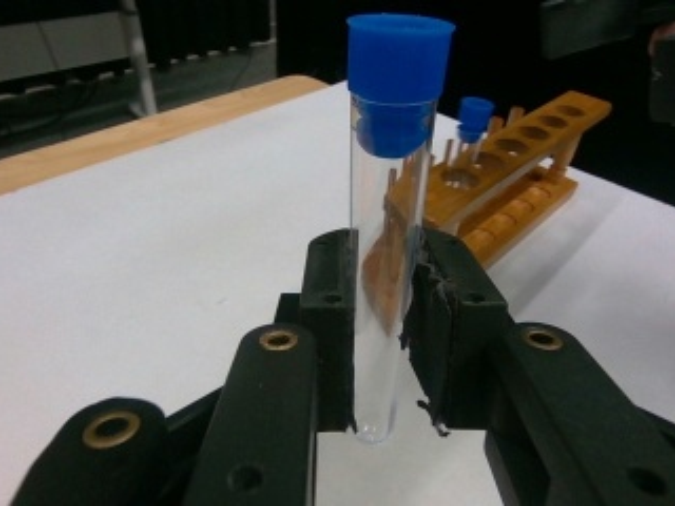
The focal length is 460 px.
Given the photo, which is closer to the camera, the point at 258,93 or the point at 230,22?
the point at 258,93

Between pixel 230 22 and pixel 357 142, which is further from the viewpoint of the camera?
pixel 230 22

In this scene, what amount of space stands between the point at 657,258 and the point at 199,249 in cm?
34.6

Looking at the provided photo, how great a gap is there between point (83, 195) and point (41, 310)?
0.407ft

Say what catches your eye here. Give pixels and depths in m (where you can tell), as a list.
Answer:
- white desk [104, 275]: 0.297 m
- clear test tube [378, 262]

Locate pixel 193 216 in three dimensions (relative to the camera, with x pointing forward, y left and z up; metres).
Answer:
(0.351, 0.110, 0.028)

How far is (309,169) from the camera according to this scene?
0.41 m

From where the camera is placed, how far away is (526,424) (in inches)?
2.39

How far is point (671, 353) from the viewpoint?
27.9cm

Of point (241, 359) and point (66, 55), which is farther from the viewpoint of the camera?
point (66, 55)

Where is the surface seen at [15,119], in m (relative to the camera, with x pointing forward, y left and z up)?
(1.744, 1.228, 0.512)

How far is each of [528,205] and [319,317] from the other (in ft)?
1.10

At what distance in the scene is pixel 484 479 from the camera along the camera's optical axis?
21.3 centimetres

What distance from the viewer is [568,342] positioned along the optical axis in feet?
0.23

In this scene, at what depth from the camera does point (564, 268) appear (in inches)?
13.09

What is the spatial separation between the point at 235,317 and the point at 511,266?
0.20 m

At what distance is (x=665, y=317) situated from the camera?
30.3 centimetres

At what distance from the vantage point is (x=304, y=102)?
1.729ft
